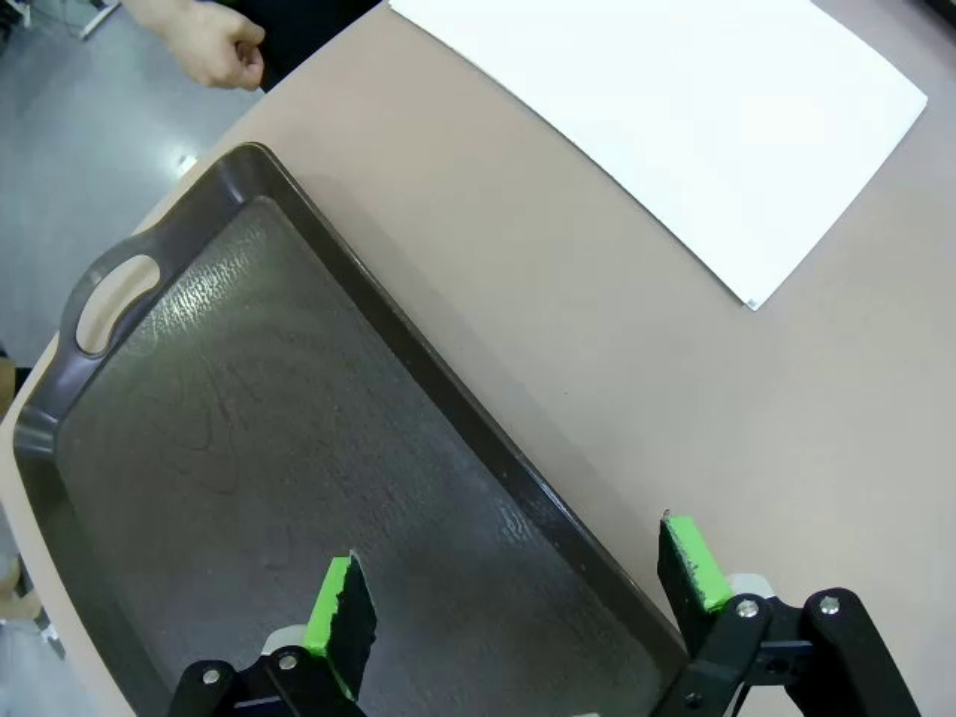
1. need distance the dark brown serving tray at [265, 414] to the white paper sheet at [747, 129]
Around 11.5 in.
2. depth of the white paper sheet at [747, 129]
Around 9.5 in.
